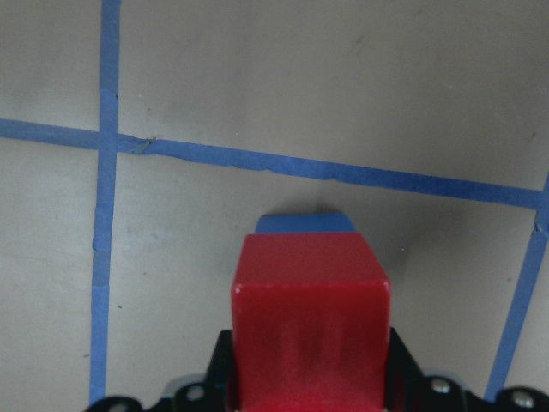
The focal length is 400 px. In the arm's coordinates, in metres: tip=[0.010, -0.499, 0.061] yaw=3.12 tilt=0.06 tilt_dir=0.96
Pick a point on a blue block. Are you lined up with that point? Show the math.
Blue block: pixel (304, 223)
Going straight down, the gripper lands at: (306, 350)
Offset right in the picture ≈ 0.001 m
Offset up in the picture ≈ 0.043 m
Picture right, in the arm's axes = (cos(yaw), sin(yaw)) = (cos(3.12), sin(3.12)) = (-1.000, 0.022)
Picture up, in the arm's axes = (-sin(yaw), cos(yaw)) = (-0.022, -1.000)
Move = offset right × picture right + offset up × picture up = 0.001 × (-1.000, 0.022) + 0.043 × (-0.022, -1.000) = (-0.002, -0.043) m
New position = tip + move = (0.010, -0.499) + (-0.002, -0.043) = (0.008, -0.542) m
Length of the move = √((-0.002)² + (-0.043)²) = 0.043 m
Lined up (within 0.02 m)? 0.043 ≥ 0.02, so no
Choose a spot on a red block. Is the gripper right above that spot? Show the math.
Red block: pixel (309, 318)
Going straight down, the gripper lands at: (306, 350)
Offset right in the picture ≈ 0.000 m
Offset up in the picture ≈ 0.028 m
Picture right, in the arm's axes = (cos(yaw), sin(yaw)) = (cos(3.12), sin(3.12)) = (-1.000, 0.022)
Picture up, in the arm's axes = (-sin(yaw), cos(yaw)) = (-0.022, -1.000)
Move = offset right × picture right + offset up × picture up = 0.000 × (-1.000, 0.022) + 0.028 × (-0.022, -1.000) = (-0.001, -0.028) m
New position = tip + move = (0.010, -0.499) + (-0.001, -0.028) = (0.009, -0.527) m
Length of the move = √((-0.001)² + (-0.028)²) = 0.028 m
Lined up (within 0.02 m)? 0.028 ≥ 0.02, so no
